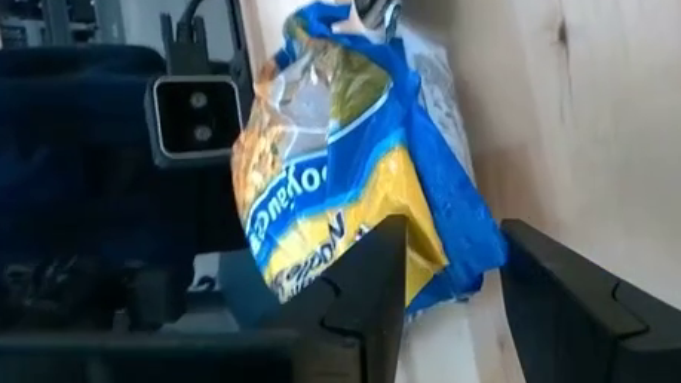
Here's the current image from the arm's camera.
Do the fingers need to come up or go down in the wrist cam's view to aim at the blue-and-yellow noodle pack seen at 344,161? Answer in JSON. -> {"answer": "up"}
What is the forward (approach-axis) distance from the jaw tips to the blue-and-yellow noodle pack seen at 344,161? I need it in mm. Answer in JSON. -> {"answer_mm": 18}
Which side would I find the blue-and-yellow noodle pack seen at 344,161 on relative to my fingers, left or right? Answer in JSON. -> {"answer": "left"}
